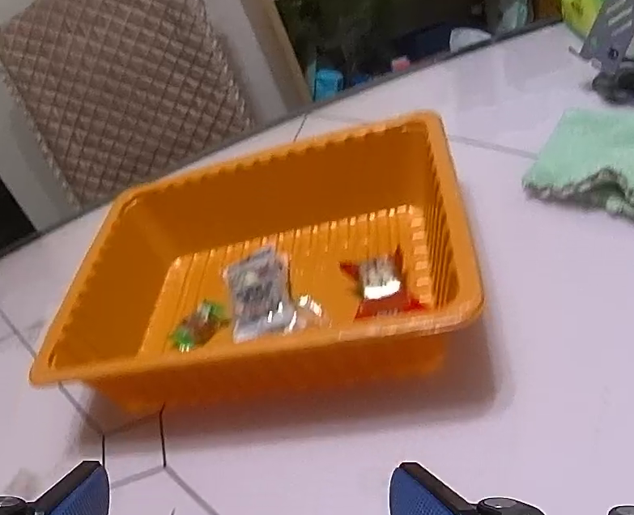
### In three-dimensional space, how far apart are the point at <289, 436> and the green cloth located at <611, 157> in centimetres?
The distance from the point at <289, 436> to the green cloth located at <611, 157> is 30.1cm.

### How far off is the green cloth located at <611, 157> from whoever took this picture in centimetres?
The range from the camera to the green cloth located at <611, 157> is 40.4cm.

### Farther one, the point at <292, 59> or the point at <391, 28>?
Out of the point at <292, 59> and the point at <391, 28>, the one further from the camera is the point at <391, 28>.

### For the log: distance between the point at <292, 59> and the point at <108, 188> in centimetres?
distance from the point at <292, 59> to the point at <108, 188> is roughly 49.8cm

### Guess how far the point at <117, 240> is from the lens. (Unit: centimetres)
The point at <117, 240> lies at roughly 46.9cm from the camera.

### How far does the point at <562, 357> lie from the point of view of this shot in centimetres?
By my estimate, the point at <562, 357> is 32.7cm from the camera.

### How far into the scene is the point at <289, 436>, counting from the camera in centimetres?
By my estimate, the point at <289, 436> is 34.4cm from the camera.

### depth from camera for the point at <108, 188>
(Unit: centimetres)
In this image, the depth of the point at <108, 188> is roughly 125.2cm.

